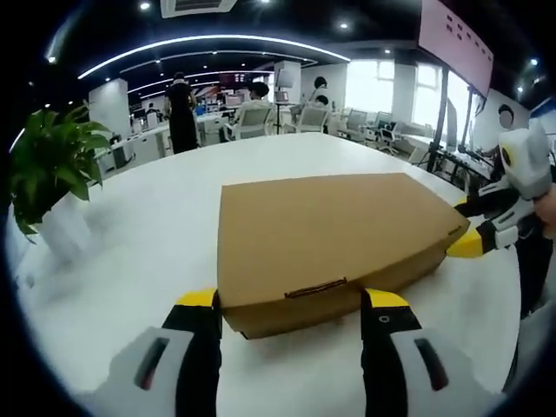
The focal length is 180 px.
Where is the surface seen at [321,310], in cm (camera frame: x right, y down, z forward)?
(2.5, 7.4, 12.2)

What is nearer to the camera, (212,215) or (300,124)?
(212,215)

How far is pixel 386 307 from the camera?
80 mm

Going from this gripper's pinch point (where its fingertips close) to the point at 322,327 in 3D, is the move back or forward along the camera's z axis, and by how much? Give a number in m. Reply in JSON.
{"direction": "forward", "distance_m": 0.032}

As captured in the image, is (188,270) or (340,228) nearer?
(340,228)

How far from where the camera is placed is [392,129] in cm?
337.9

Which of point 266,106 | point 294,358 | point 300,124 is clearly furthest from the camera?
point 300,124

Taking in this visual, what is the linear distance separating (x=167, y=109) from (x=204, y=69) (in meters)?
4.551

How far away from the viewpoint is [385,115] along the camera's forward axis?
11.640ft

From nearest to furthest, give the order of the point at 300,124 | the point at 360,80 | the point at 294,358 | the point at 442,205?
the point at 294,358
the point at 442,205
the point at 300,124
the point at 360,80

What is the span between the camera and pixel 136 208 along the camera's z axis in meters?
0.327

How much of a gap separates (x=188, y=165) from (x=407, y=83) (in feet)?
16.149

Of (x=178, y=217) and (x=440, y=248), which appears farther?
(x=178, y=217)

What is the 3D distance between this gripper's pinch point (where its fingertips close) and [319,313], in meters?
0.038

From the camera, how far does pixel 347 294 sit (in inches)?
4.60

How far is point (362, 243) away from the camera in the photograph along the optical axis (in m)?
0.129

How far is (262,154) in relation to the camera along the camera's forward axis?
2.050 feet

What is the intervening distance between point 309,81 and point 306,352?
23.624 ft

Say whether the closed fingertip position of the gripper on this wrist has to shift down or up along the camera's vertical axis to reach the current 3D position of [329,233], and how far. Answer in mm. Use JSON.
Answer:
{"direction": "up", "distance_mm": 34}

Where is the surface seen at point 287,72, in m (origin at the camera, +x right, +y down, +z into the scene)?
(-0.004, -2.612, 2.729)

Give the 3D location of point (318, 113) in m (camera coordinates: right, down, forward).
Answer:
(0.455, -1.478, 2.462)

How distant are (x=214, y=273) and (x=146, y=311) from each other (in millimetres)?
109

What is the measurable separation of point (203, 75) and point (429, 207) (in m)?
7.190

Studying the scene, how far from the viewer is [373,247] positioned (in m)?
0.125

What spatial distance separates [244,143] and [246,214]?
696 millimetres

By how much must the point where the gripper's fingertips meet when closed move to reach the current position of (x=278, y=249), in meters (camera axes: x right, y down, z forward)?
(-0.004, -0.024, 0.001)

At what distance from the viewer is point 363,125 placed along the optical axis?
358.9 cm
